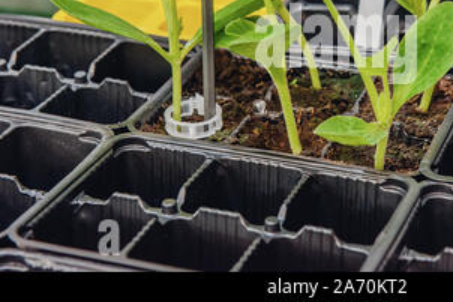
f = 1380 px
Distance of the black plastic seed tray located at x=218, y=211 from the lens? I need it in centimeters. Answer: approx. 62.7 cm
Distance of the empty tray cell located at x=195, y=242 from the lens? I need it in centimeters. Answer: approx. 63.2 cm
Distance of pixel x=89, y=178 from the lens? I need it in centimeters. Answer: approx. 64.8 cm
